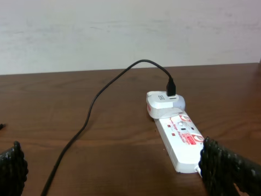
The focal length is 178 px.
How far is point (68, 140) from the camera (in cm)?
33.7
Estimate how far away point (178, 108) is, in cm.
33.7
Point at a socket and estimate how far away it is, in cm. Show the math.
Pixel: (180, 136)
Endpoints: (166, 149), (200, 134)
Apparent size = sqrt((200 - 166)^2 + (149 - 134)^2) = 37 px
Actual size: about 6.4 cm
Distance = focal length * actual size / apparent size = 178 * 6.4 / 37 = 30.8 cm
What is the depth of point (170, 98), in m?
0.340
